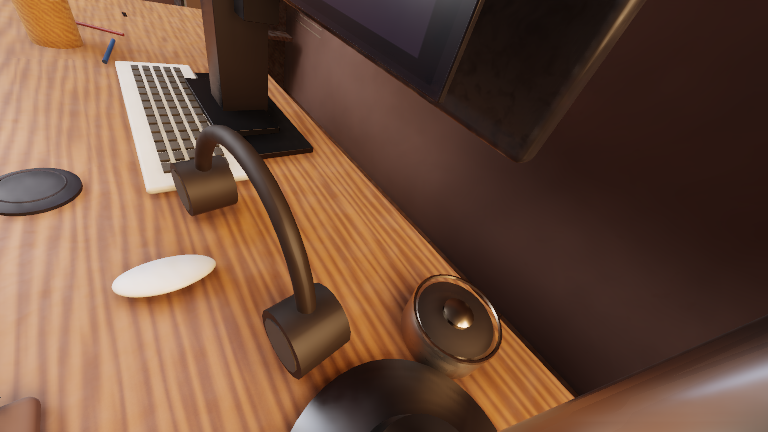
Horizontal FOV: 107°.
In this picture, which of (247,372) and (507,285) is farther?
(507,285)

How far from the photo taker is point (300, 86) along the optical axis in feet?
8.976

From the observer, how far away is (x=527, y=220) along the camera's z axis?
1376 millimetres

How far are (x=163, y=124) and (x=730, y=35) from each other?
5.208 ft

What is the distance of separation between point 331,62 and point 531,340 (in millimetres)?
2327

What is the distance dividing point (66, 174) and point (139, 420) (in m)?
0.548

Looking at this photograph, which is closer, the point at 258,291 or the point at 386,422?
the point at 386,422

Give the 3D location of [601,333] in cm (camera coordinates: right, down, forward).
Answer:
(94.4, 51.0, 125.2)

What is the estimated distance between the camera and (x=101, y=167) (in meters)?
0.663

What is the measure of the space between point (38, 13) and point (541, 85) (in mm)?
1468

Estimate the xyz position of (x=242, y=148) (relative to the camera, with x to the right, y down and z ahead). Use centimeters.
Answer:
(-19.5, -9.3, 39.7)

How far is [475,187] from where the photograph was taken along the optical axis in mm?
1550

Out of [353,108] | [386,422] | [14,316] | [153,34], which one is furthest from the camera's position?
[353,108]

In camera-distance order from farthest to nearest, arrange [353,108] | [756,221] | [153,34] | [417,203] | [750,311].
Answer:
[353,108]
[417,203]
[153,34]
[750,311]
[756,221]

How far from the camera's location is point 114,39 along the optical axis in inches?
43.62

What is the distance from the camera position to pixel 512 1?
416mm

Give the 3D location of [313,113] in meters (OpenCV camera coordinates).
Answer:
(-0.654, -0.951, 2.678)

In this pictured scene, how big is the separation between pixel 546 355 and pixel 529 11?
1601 millimetres

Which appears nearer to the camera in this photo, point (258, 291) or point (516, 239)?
point (258, 291)

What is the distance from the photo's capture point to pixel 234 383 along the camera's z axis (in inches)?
17.18

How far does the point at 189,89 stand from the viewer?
37.97 inches

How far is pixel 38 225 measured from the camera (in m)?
0.528

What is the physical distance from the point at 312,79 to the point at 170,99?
184.9 cm
